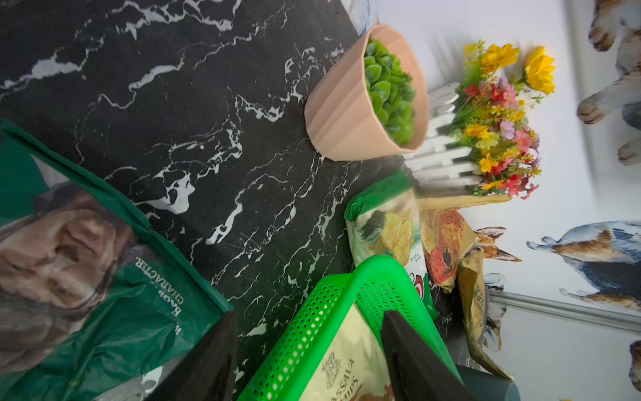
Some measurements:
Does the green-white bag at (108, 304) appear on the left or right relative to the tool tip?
left
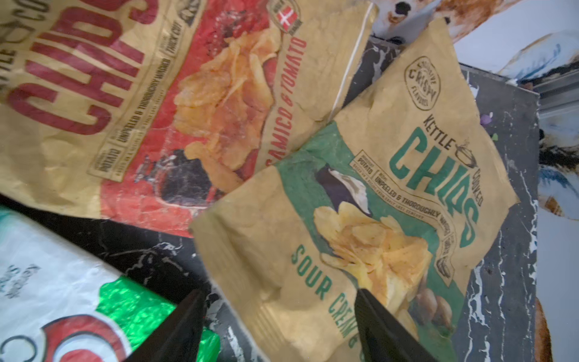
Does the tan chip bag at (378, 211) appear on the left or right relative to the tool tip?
right
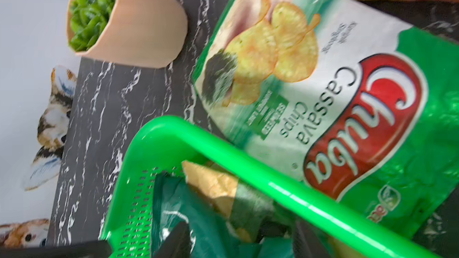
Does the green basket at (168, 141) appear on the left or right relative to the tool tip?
left
